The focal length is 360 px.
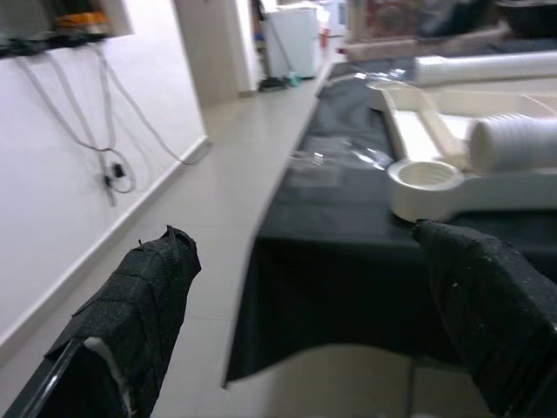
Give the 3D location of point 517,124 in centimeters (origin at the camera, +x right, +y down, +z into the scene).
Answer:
(17.3, -6.1, 25.8)

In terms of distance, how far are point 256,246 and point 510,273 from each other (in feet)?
0.82

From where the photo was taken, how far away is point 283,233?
0.31m

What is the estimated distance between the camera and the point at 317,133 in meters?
0.52

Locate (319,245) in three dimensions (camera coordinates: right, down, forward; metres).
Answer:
(0.031, 0.031, 0.294)

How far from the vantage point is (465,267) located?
0.08 metres

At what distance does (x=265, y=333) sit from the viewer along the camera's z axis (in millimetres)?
297

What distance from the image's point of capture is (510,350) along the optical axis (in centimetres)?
6.6

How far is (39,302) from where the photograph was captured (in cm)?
130.8

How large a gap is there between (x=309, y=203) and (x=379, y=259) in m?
0.10

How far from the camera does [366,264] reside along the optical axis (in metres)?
0.27

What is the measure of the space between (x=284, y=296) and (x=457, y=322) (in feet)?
0.74

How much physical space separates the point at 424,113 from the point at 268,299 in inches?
13.91

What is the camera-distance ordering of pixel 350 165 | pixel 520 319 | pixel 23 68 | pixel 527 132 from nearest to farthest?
1. pixel 520 319
2. pixel 527 132
3. pixel 350 165
4. pixel 23 68

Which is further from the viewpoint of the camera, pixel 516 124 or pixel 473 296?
pixel 516 124

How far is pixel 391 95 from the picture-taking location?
55.2cm

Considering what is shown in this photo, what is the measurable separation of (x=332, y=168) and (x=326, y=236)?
5.24 inches

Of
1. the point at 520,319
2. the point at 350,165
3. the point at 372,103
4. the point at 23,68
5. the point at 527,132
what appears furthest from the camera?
the point at 23,68

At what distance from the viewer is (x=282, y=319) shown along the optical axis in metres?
0.30

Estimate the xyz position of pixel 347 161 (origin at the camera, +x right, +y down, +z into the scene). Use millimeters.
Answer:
(78, -56, 423)

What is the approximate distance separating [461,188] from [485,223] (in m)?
0.04

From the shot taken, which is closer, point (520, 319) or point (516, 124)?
point (520, 319)

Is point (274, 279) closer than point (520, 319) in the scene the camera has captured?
No
